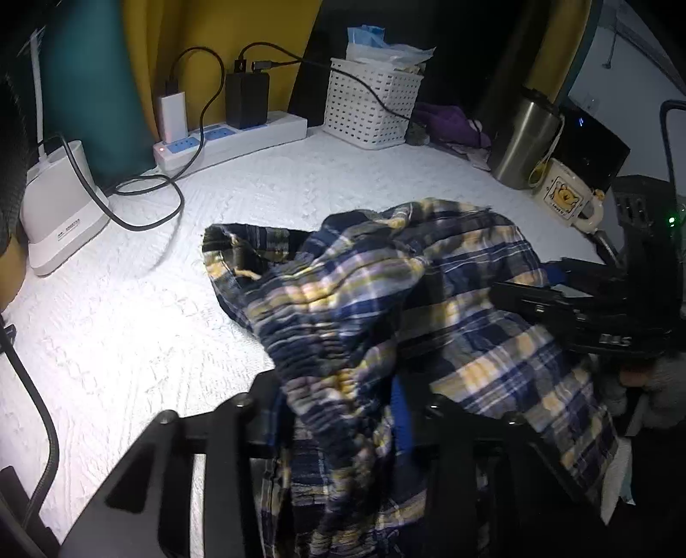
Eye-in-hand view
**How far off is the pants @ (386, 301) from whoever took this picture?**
I'd say 8.9 cm.

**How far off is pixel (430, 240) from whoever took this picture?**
I'd say 14.1 cm.

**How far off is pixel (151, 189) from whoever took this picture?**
I'd say 19.3 cm.

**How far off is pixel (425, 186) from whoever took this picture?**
I'd say 26.8 cm.

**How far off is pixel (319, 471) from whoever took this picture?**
I'd say 7.4 cm.

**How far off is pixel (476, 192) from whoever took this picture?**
I'd say 29.1 cm.

